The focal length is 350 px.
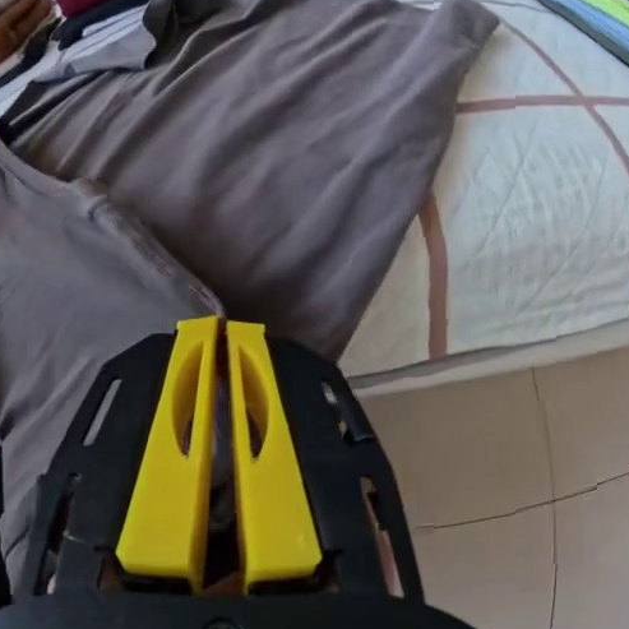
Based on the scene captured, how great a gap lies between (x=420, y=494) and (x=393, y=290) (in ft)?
1.935

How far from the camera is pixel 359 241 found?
214 mm

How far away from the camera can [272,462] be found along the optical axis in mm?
72

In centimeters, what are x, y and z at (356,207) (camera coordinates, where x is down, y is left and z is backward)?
(-6.5, -2.7, -21.7)

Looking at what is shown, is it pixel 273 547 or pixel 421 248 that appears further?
pixel 421 248

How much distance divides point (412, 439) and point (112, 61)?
0.778 m

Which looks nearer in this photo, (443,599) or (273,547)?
(273,547)

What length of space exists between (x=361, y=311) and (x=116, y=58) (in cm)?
36.8

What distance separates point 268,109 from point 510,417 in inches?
28.56

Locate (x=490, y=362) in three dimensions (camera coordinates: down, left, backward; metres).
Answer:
(0.033, -0.140, -0.268)

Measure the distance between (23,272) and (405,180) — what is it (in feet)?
0.900

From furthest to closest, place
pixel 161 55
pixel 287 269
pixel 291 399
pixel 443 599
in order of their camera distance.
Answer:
1. pixel 443 599
2. pixel 161 55
3. pixel 287 269
4. pixel 291 399

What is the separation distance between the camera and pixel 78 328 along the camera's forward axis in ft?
0.652

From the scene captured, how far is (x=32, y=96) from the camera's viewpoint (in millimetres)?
327

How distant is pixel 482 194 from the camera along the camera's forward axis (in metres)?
0.214

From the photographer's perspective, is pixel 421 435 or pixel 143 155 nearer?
pixel 143 155

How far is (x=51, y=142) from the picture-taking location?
27.4 centimetres

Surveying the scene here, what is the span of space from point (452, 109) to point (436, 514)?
26.89 inches

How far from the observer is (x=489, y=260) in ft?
0.709

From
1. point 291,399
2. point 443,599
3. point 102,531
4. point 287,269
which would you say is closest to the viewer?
point 102,531

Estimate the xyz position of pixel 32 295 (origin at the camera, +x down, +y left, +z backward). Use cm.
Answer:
(-2.2, 20.1, -20.6)

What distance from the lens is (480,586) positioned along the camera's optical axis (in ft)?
1.836

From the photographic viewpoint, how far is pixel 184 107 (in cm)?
26.2
